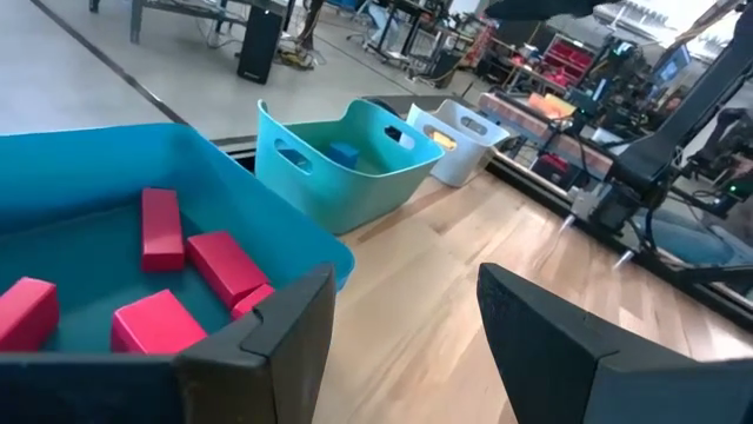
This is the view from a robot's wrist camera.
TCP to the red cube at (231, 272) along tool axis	131 mm
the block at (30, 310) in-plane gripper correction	left by 169 mm / down by 43 mm
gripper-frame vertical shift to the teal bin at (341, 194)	down by 39 mm
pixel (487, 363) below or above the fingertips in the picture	below
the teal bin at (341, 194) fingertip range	221 mm
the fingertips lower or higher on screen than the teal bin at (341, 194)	lower
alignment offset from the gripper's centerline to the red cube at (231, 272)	left by 110 mm / down by 68 mm
